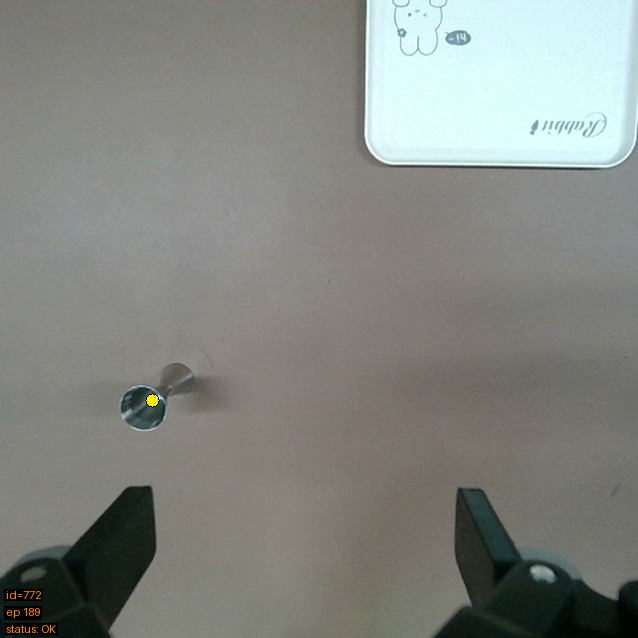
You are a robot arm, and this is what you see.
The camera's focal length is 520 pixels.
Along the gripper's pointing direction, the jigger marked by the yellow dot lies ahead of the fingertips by 35.6 centimeters.
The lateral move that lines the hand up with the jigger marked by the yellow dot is 17.9 centimeters to the left.
